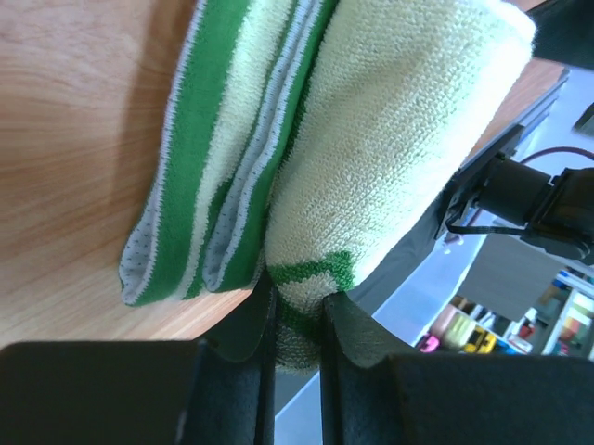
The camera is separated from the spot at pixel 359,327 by 8.5 cm.
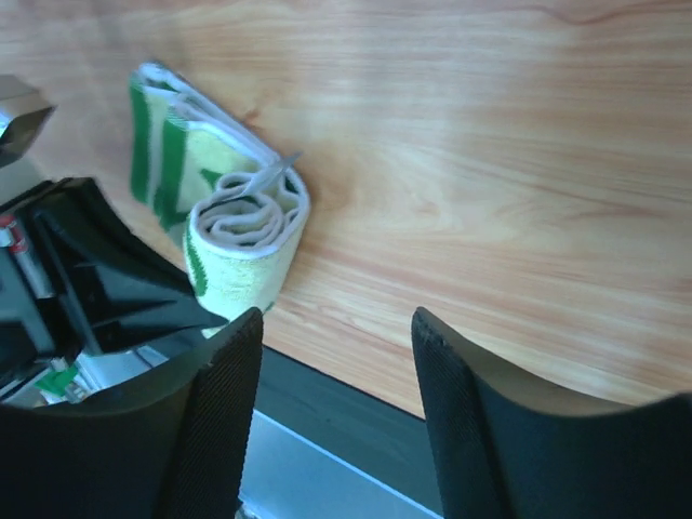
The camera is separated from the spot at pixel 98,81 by 28.6 cm.
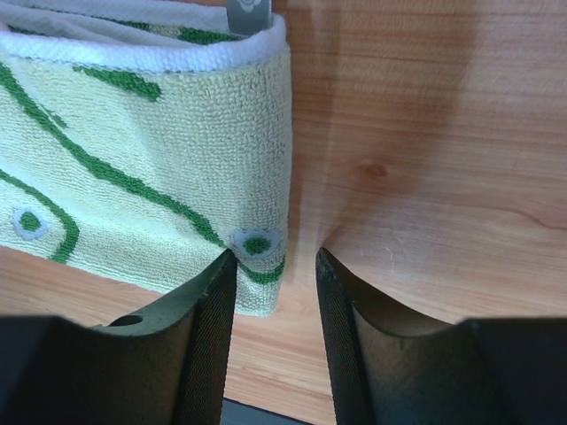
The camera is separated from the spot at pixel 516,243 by 11.6 cm.
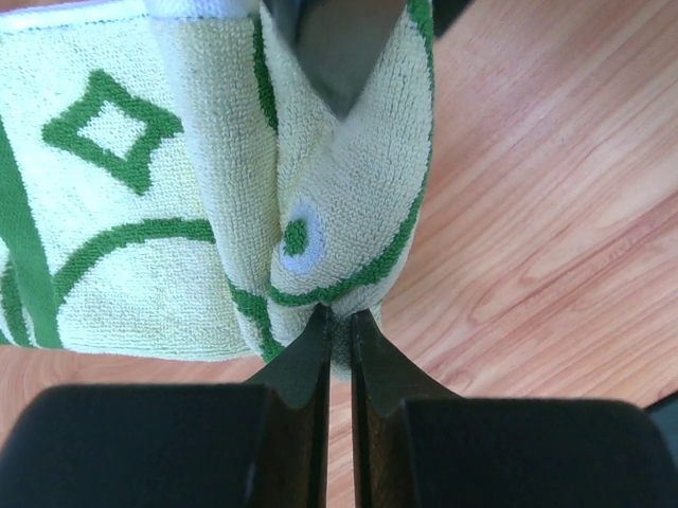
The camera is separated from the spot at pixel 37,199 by 14.3 cm.
